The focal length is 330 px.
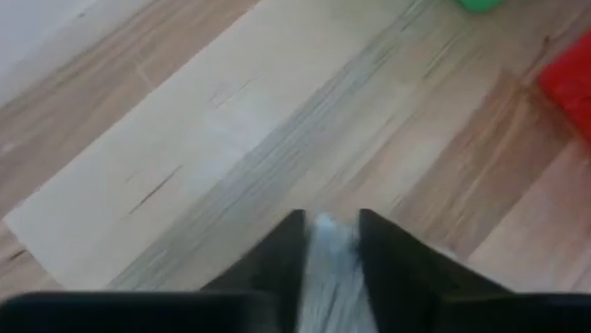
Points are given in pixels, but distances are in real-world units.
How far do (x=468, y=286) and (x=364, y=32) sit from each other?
0.365ft

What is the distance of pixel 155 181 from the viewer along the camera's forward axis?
0.414 feet

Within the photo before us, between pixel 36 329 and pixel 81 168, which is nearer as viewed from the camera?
pixel 36 329

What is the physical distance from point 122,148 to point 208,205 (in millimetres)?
39

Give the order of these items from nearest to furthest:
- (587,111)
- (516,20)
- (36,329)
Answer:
(36,329)
(587,111)
(516,20)

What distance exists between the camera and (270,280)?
0.06 metres

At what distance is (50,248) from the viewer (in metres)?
0.12

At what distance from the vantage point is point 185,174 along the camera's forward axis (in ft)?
0.42

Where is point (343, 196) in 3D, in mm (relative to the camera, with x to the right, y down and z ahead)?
(19, 12, 128)

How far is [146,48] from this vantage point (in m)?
0.13

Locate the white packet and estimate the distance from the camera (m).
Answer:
(324, 276), 0.123 m

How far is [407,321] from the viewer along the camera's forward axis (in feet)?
0.23

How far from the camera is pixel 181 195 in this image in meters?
0.13

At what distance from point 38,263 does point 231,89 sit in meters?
0.09

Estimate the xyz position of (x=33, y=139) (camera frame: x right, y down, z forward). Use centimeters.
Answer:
(-9.8, -1.0, 12.7)

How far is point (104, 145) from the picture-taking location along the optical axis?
0.418 ft

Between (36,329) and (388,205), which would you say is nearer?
(36,329)

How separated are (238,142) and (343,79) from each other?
4.9cm
